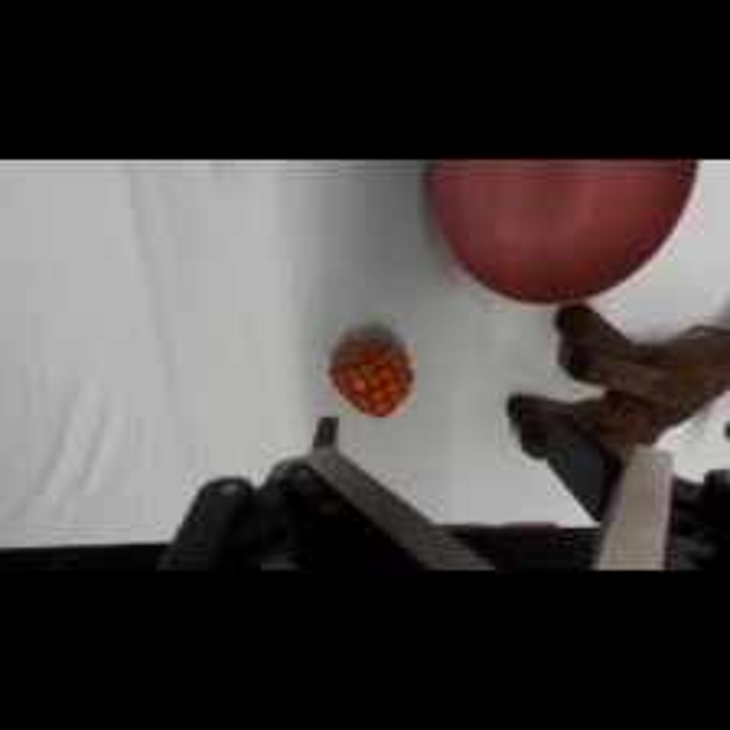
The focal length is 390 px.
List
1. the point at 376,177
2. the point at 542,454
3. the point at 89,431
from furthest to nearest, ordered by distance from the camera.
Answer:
the point at 89,431
the point at 542,454
the point at 376,177

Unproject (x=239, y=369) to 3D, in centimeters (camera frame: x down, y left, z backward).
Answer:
(0.0, 12.0, -37.2)

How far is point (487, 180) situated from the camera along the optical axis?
0.32 meters

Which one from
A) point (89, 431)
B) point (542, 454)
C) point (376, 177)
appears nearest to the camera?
point (376, 177)

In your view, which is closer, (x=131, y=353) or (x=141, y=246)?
(x=141, y=246)

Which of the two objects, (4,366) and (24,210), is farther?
(4,366)

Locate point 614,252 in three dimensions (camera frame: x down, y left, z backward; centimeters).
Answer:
(-9.2, -19.4, -30.8)

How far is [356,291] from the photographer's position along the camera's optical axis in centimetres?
34.9

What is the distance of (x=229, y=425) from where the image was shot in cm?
39.1

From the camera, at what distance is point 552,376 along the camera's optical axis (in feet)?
1.23

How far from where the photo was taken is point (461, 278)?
345 mm

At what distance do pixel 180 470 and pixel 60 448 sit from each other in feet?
0.40

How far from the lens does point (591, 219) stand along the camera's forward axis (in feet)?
1.05

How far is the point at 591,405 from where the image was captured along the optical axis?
374 millimetres

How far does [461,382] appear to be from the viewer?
377mm

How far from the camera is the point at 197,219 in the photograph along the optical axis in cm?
33.0

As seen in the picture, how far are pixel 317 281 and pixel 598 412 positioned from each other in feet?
0.92

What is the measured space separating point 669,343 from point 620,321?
0.04 metres

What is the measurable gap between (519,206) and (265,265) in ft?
0.71

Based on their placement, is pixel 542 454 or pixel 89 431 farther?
pixel 89 431

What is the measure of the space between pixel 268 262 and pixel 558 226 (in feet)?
0.81

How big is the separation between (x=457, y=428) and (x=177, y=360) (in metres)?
0.28

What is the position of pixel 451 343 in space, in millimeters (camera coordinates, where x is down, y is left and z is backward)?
(-24, -78, -364)
